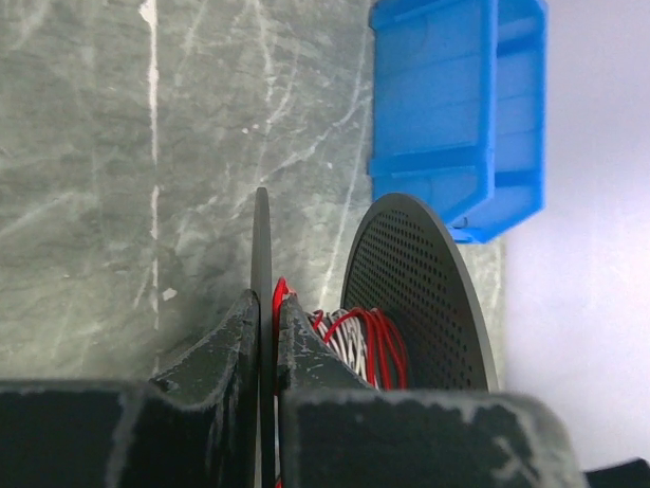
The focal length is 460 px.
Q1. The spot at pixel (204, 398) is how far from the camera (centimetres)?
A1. 6.7 cm

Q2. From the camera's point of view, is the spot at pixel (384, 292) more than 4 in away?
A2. yes

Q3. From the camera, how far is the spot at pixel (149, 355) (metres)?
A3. 0.257 m

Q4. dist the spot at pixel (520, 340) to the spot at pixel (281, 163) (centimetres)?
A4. 60.5 cm

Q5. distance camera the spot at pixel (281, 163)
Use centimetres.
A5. 33.9 cm

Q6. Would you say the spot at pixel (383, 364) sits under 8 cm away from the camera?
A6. no

